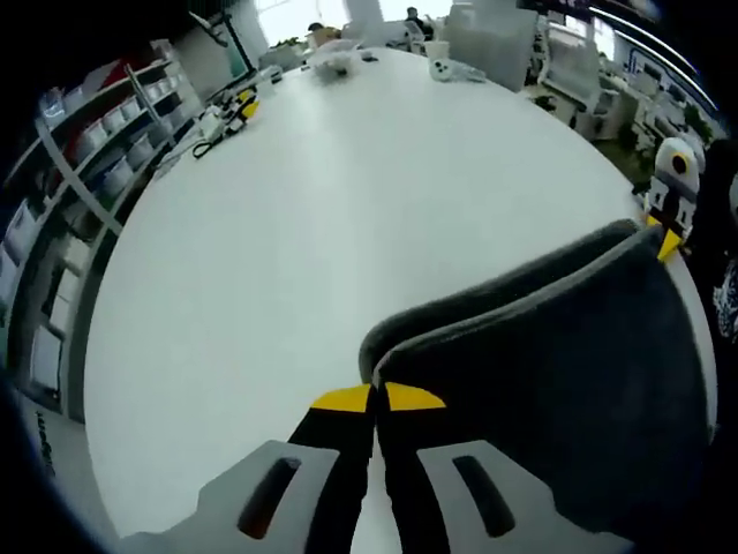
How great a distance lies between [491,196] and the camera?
21.7 cm

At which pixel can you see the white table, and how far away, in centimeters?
(288, 267), 22.2 centimeters

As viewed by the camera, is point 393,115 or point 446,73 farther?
point 446,73

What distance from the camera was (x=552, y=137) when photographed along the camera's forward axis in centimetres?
25.7

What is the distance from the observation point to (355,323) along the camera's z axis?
7.14 inches

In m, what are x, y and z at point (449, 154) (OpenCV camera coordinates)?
(0.092, -0.147, 0.262)

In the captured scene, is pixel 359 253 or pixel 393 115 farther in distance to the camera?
pixel 393 115

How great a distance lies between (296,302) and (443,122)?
1.051 ft

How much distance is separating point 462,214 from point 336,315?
0.475 feet

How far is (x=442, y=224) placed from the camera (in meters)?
0.211

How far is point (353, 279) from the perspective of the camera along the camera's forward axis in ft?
0.659

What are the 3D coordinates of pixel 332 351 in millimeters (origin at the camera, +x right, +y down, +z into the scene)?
(-30, 56, 174)

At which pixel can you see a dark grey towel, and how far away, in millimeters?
(554, 346), 126 millimeters

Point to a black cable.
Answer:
(203, 149)

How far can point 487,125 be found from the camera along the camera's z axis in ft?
0.948

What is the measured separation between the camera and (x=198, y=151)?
1.670ft

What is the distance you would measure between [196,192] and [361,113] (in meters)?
0.353

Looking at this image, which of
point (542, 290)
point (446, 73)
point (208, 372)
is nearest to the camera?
point (542, 290)

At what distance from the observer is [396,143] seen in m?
0.292

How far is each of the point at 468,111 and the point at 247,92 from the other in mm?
821
